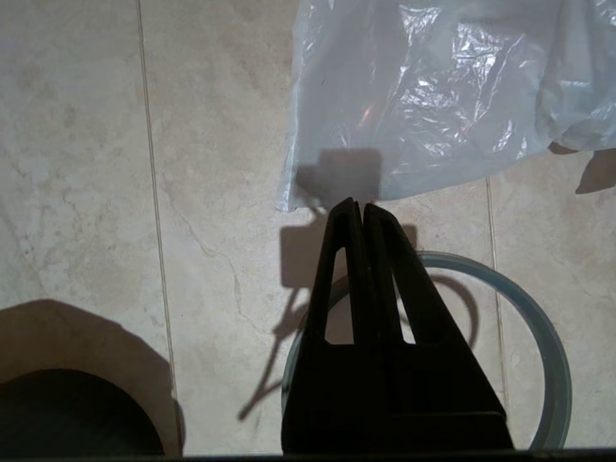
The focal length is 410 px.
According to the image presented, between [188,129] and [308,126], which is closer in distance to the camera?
[308,126]

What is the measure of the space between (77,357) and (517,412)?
40.1cm

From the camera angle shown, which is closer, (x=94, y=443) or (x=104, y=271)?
(x=94, y=443)

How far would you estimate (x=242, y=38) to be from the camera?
0.376 metres

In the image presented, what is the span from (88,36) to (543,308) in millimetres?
477

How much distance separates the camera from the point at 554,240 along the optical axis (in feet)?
1.168

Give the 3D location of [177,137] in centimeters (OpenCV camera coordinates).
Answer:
(-11.6, -8.4, 38.0)

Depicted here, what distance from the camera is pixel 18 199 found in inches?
15.42

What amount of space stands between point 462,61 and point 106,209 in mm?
322

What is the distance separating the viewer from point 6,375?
1.298 feet

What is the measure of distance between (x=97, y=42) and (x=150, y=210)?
160mm

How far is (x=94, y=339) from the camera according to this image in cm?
38.9

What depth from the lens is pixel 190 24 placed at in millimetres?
379

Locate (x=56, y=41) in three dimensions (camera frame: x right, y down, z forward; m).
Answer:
(-0.227, -0.172, 0.388)

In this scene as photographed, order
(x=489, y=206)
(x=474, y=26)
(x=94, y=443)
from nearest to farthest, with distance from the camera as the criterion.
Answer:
(x=474, y=26) → (x=94, y=443) → (x=489, y=206)

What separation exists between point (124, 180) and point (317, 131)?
0.185m

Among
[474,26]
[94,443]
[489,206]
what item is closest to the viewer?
[474,26]

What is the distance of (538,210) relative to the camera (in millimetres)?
357

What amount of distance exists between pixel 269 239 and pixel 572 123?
0.252 meters

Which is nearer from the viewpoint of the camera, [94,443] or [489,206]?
[94,443]

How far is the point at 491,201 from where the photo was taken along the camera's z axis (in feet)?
1.182

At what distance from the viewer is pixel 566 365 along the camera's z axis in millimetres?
347

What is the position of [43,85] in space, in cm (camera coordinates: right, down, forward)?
(-23.8, -13.2, 38.9)
